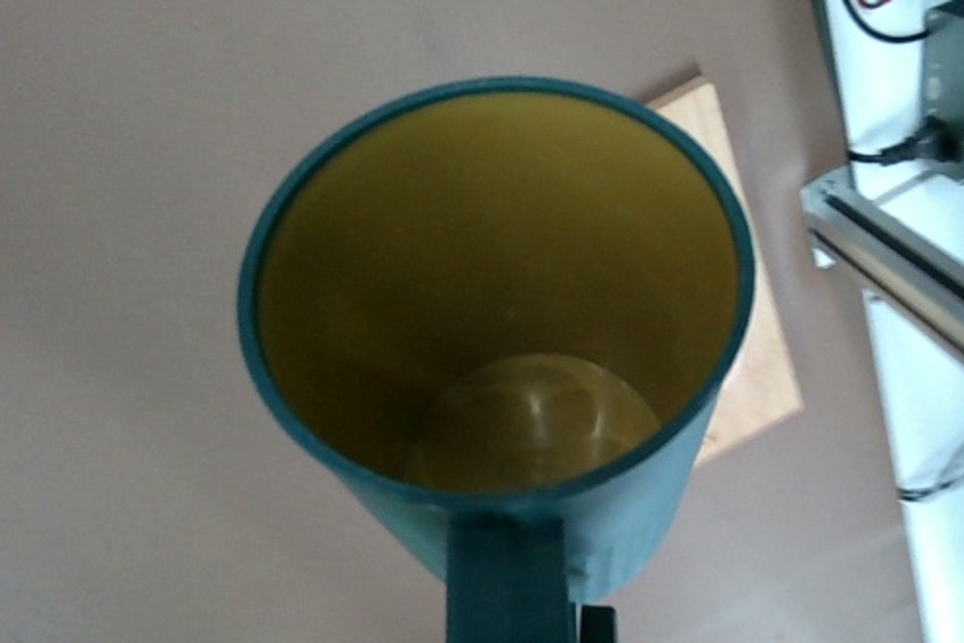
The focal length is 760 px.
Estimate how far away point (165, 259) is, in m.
0.46
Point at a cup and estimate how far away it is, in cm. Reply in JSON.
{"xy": [498, 285], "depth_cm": 17.9}
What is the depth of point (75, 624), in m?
0.61
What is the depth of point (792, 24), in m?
0.50
